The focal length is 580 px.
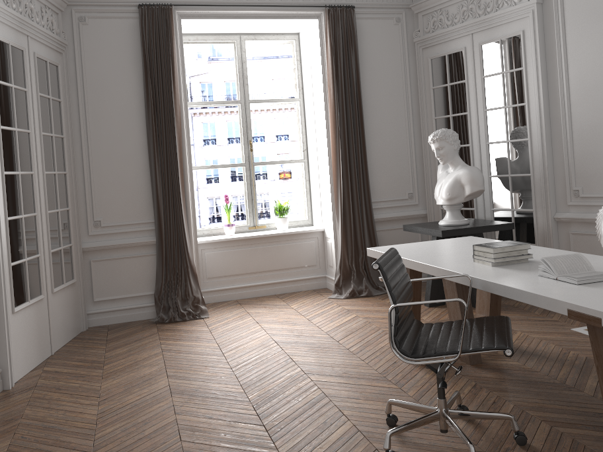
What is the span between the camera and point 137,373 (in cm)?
429

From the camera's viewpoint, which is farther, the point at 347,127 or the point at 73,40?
the point at 347,127

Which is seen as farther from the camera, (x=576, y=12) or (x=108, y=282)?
(x=108, y=282)

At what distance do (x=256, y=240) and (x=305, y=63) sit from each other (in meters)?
2.14

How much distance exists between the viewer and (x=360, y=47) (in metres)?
6.38

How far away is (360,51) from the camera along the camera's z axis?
20.9 feet

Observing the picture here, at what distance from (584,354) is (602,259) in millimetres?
1003

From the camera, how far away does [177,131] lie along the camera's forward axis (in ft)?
18.9

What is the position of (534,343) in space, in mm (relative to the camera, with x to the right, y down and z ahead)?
(1681, 841, 4328)

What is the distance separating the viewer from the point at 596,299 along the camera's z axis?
244 cm

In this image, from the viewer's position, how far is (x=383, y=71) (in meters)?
6.48

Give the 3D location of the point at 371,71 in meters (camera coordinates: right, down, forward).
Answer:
(0.78, -1.74, 6.44)

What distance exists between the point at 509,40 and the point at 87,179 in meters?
4.28

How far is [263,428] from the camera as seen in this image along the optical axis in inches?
127

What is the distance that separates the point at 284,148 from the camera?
32.0 feet

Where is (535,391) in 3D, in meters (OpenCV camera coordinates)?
(1.35, 0.95, 3.47)

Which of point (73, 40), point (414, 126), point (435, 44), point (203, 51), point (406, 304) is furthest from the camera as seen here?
point (203, 51)

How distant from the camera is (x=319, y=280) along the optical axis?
6785mm

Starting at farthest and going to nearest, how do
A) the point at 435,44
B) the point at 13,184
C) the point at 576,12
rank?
the point at 435,44, the point at 576,12, the point at 13,184

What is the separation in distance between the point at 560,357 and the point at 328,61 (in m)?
3.70

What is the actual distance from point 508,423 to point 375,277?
3.37m

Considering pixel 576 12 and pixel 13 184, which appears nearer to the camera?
pixel 13 184

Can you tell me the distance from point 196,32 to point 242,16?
0.76 meters
